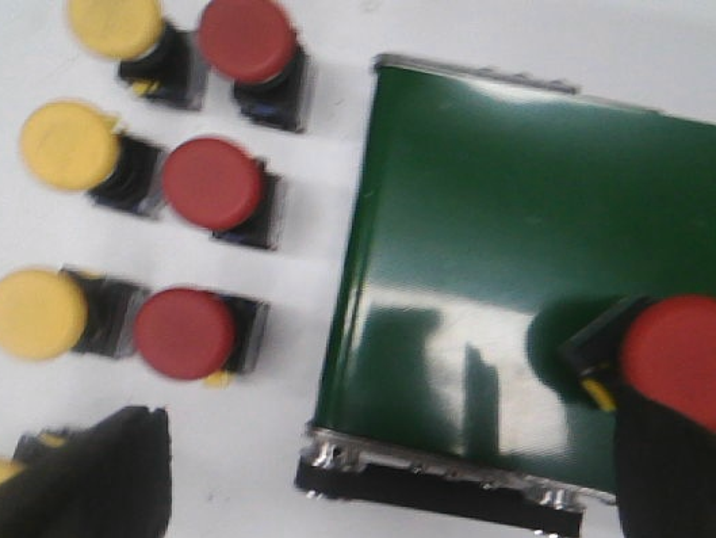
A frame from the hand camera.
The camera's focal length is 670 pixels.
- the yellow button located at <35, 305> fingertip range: 20.1 centimeters
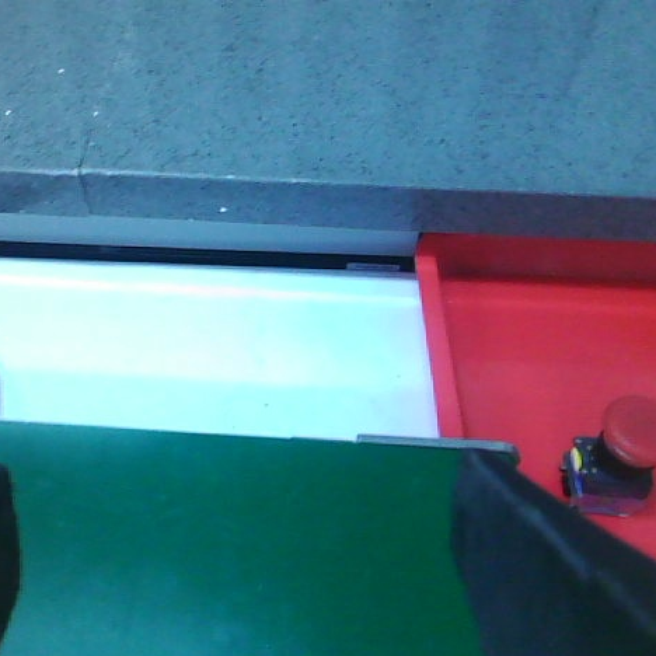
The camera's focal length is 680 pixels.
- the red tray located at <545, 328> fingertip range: 39.1 centimeters
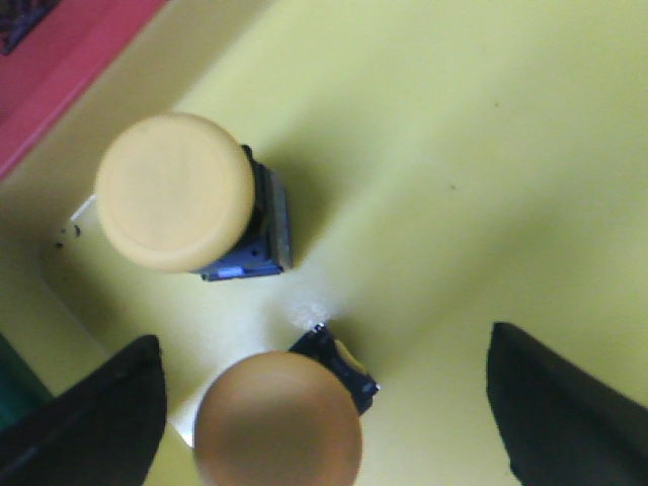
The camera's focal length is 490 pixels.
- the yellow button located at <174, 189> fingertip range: 5.5 centimeters
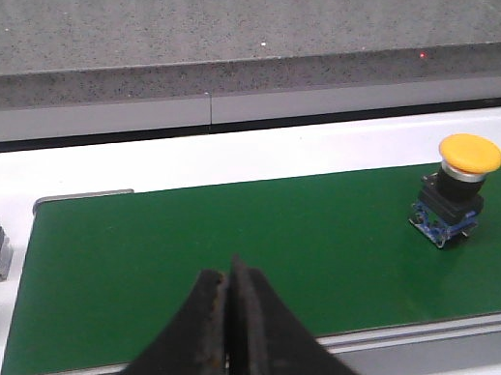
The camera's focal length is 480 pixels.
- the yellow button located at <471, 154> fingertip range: 26.5 centimeters
